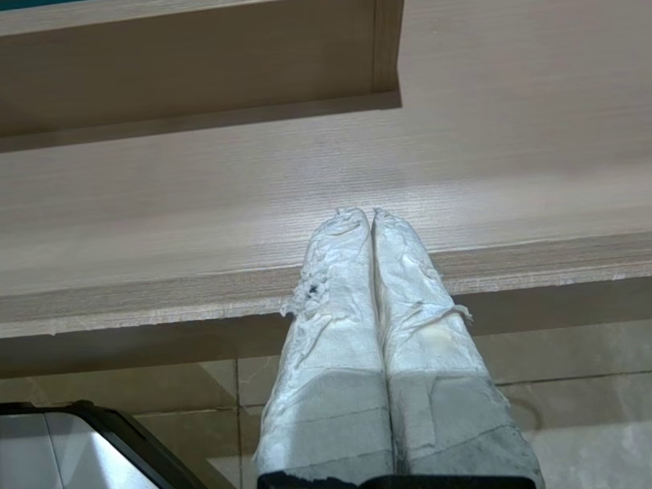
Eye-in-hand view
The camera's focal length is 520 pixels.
Input: what depth is point (621, 225) at
Answer in a sentence.
Output: That's 40.7 centimetres.
Input: What is the depth value of point (215, 229)? Answer in a sentence.
Output: It's about 41.4 centimetres away.
Input: Pick the farther one: point (380, 176) or point (609, 480). Tell me briefly.
Output: Probably point (609, 480).
Input: Straight-line distance, point (621, 225) to point (380, 176)? Tell me briefly.
Output: About 19.2 centimetres apart.
Input: Check if point (275, 33) is closer to camera than point (582, 468). Write 1 for yes and 0 for no.
Output: 1
Input: How far does the camera sit from point (483, 111)? Tell me briefly.
Output: Maybe 42.7 centimetres.
Input: dist point (582, 468) to point (609, 480)? Tell me briefly.
Output: Straight line: 3.2 centimetres.
